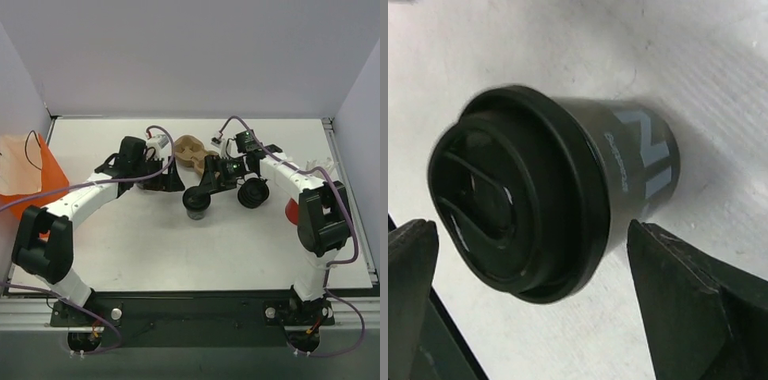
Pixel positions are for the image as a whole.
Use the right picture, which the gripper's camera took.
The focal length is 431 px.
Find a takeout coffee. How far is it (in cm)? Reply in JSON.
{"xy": [546, 189], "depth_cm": 14.5}
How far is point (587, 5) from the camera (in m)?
0.247
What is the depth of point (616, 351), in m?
0.279
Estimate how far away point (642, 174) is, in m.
0.181
